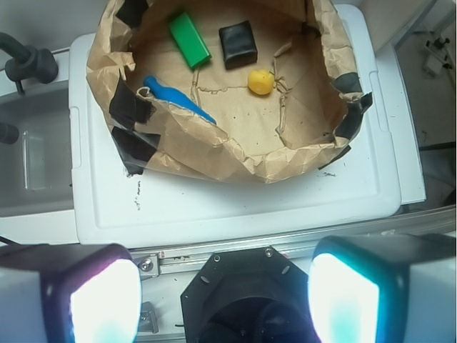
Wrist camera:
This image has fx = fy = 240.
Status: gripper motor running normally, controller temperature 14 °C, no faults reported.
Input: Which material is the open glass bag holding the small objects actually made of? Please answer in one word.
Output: Paper
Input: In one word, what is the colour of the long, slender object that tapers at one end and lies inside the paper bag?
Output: Blue
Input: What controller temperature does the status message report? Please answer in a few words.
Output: 14 °C
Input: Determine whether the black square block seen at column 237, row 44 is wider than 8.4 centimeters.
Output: no
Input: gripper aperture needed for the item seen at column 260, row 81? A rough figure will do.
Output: 3 centimeters or so.
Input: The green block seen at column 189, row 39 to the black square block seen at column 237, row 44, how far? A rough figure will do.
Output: That's roughly 6 centimeters.
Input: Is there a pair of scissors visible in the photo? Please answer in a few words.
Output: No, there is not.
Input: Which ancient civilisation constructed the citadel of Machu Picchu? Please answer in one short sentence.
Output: The Inca civilisation constructed Machu Picchu.
